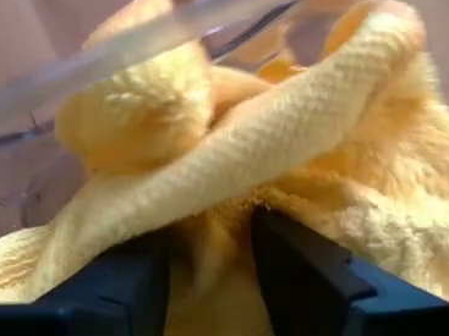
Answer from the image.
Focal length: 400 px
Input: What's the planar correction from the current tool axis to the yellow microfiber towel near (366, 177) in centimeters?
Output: 3.5 cm right / 1.7 cm up
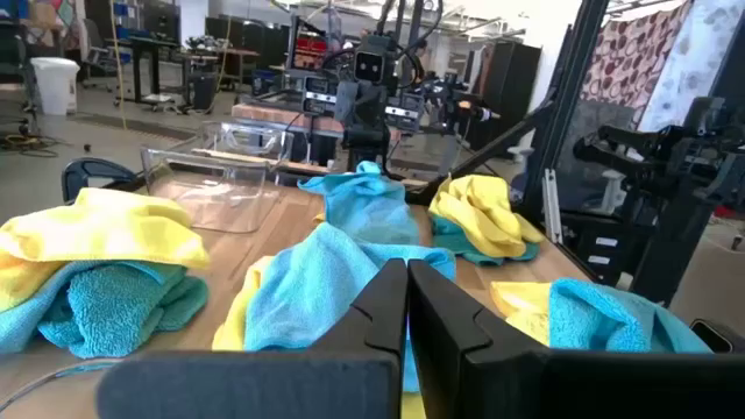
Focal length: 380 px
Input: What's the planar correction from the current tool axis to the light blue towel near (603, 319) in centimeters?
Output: 17.4 cm right / 12.9 cm down
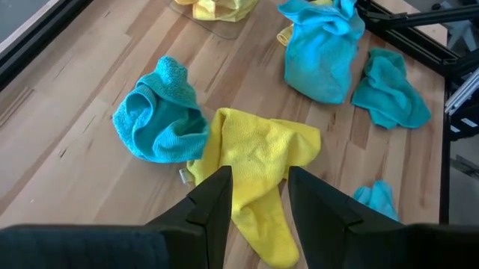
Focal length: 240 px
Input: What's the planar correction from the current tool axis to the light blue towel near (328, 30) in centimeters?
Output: 14.9 cm right / 8.9 cm up
